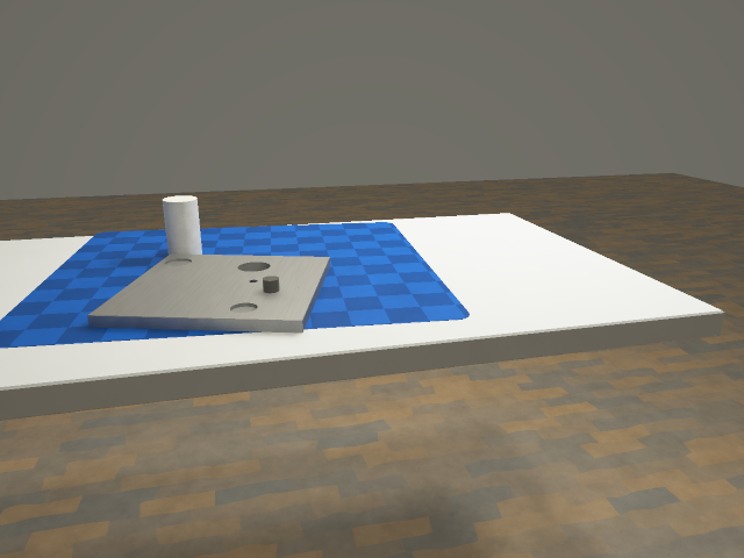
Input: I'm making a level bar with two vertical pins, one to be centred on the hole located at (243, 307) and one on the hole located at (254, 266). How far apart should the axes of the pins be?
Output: 0.139 metres
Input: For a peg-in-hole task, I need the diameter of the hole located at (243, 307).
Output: 0.028 metres
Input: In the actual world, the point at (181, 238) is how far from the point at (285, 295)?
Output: 0.229 metres
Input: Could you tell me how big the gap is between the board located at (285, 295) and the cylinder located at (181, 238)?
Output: 0.005 metres
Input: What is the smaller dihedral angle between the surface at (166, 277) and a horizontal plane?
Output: 0 deg
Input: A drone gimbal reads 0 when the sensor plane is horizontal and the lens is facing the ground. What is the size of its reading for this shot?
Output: 71 deg
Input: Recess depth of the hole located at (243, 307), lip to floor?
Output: 0.004 metres
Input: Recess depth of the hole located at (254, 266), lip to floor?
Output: 0.010 metres
